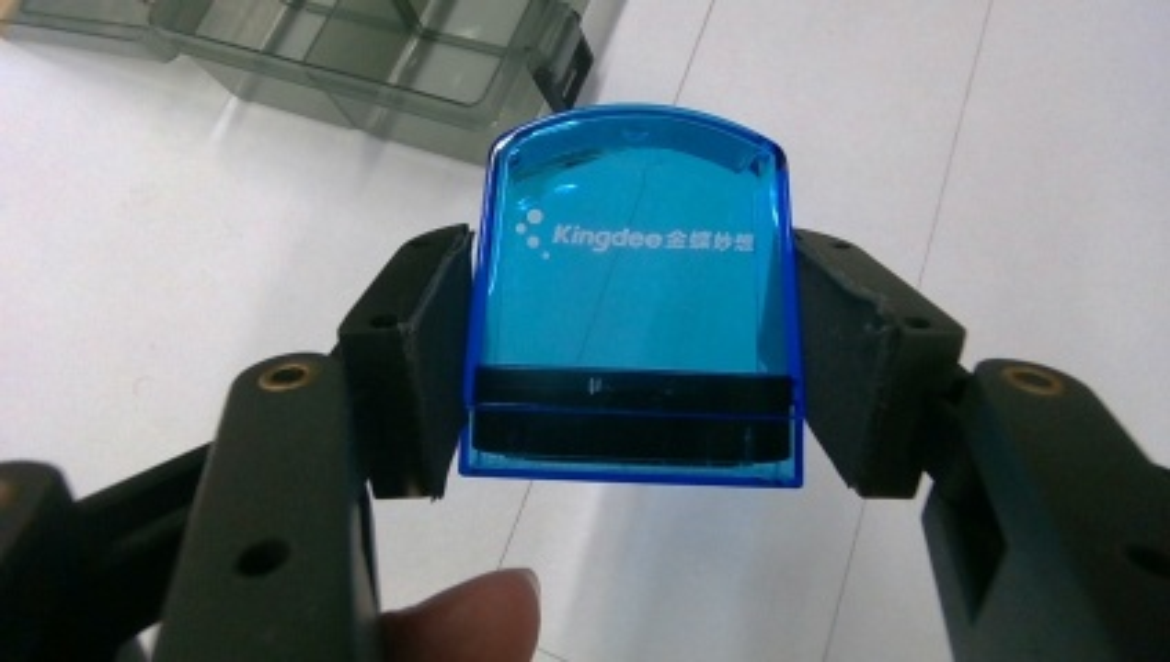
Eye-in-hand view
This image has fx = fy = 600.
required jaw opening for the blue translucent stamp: 5 cm
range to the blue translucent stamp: 9 cm
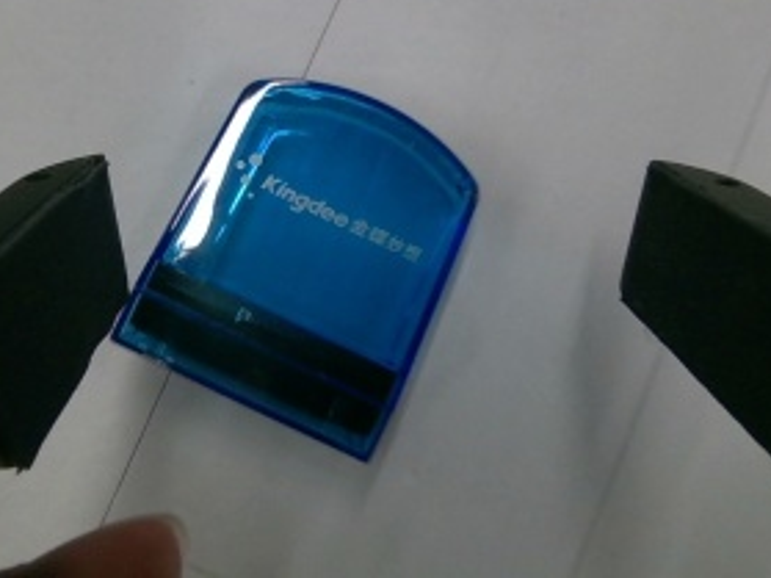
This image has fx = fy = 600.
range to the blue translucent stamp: 11 cm
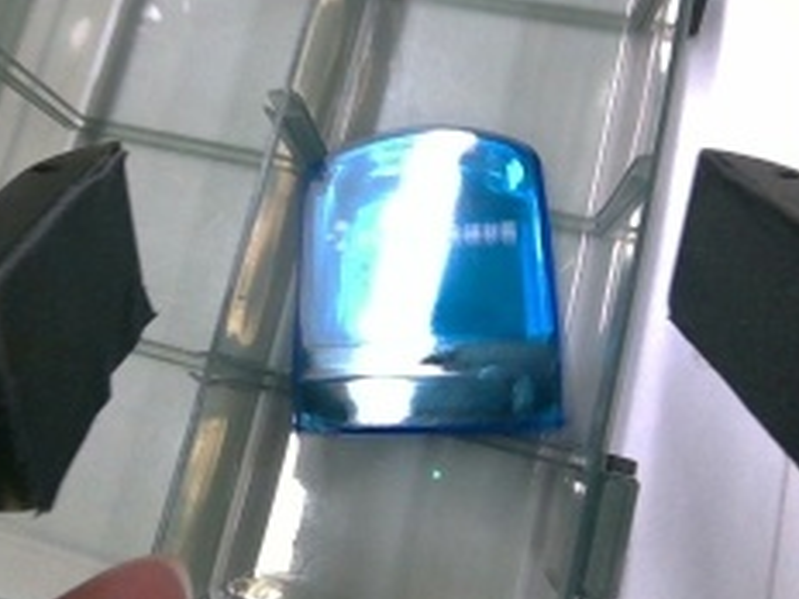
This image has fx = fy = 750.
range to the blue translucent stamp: 15 cm
